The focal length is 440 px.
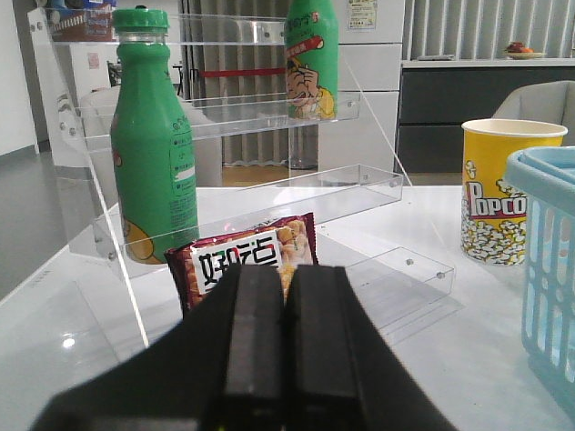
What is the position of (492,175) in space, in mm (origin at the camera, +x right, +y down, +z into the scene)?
(254, -50, 554)

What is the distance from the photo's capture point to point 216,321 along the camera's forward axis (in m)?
0.089

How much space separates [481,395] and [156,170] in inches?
12.78

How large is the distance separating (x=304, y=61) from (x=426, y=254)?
0.319 metres

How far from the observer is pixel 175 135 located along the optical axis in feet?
1.173

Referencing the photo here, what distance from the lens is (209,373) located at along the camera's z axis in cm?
7.3

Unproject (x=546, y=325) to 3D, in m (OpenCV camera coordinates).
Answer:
(0.213, 0.091, 0.375)

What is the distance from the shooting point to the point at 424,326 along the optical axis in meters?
0.473

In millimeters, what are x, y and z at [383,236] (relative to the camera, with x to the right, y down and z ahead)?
(149, 33, 697)

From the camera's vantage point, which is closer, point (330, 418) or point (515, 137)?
point (330, 418)

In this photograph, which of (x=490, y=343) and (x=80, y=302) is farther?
(x=80, y=302)

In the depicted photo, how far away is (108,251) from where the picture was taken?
1.238ft

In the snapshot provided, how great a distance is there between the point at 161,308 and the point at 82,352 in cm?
9.4

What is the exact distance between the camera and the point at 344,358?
79 mm

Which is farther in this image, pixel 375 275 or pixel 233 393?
pixel 375 275

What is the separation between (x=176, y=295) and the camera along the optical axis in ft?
1.759

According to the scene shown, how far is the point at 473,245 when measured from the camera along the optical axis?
0.608m

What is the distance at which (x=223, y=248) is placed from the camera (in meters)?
0.365

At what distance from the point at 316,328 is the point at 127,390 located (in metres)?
0.035

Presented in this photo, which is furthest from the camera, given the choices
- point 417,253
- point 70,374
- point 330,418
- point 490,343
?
point 417,253

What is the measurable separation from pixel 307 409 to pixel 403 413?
0.014 metres

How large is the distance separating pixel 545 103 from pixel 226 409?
183.9 centimetres

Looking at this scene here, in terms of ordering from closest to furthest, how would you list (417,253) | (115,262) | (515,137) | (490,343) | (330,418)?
(330,418) < (115,262) < (490,343) < (515,137) < (417,253)
